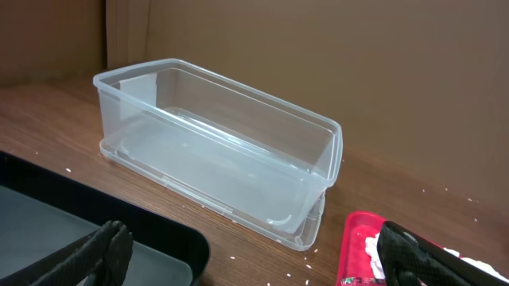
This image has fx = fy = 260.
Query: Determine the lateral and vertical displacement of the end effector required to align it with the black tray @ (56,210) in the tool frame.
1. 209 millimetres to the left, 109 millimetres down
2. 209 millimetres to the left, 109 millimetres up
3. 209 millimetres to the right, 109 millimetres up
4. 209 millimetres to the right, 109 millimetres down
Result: 1.
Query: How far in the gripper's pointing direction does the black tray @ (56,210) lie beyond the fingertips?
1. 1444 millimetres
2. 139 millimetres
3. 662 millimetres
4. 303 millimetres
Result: 2.
